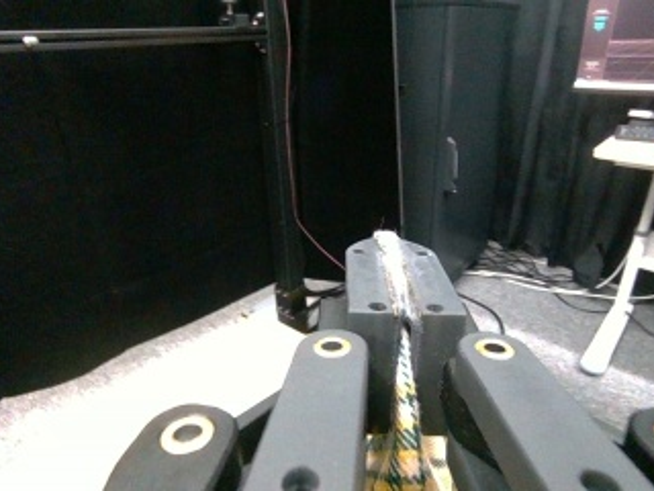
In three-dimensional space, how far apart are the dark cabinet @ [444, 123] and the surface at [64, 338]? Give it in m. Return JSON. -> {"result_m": 1.33}
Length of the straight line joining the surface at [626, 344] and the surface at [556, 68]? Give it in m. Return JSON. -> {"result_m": 1.07}
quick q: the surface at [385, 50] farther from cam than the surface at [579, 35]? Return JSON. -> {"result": false}
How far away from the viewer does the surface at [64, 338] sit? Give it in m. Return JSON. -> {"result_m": 1.34}
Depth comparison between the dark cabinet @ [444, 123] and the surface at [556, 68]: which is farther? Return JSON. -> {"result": "surface at [556, 68]"}
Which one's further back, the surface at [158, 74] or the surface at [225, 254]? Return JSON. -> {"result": "surface at [225, 254]"}
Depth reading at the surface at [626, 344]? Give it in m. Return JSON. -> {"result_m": 1.51}
